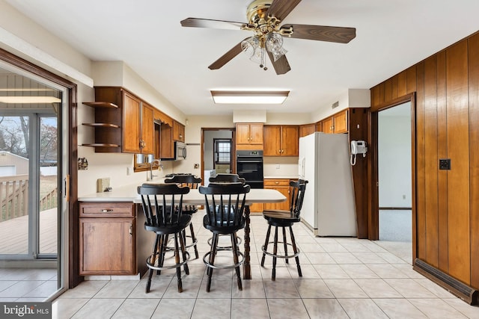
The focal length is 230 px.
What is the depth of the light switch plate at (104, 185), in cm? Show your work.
Edges: (103, 177), (103, 192)
Real size ≈ 16.9 cm
Size in pixels = 192 − 177 = 15 px
Distance = focal length × real size / size in pixels = 230 × 16.9 / 15 = 259.1 cm
